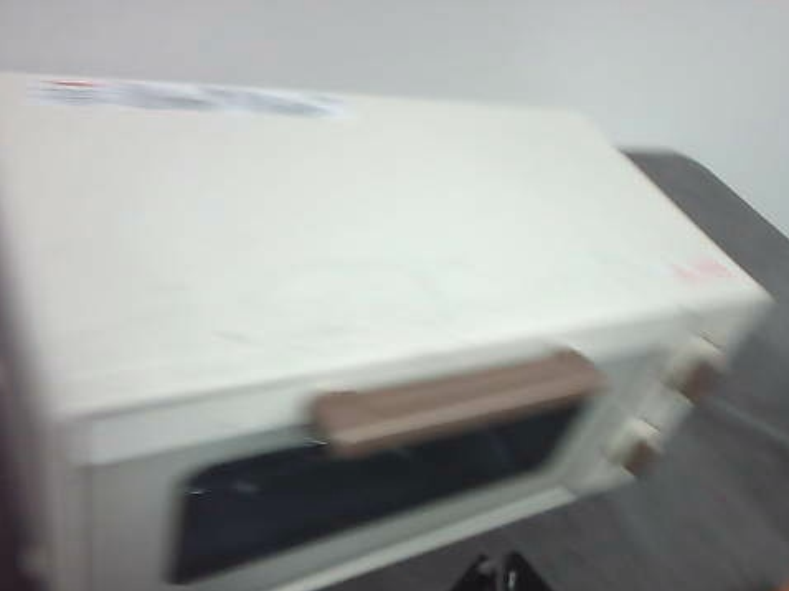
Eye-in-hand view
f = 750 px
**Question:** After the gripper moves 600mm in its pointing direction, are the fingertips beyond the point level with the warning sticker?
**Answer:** yes

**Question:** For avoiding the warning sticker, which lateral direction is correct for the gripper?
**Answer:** right

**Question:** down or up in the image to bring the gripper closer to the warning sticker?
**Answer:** up

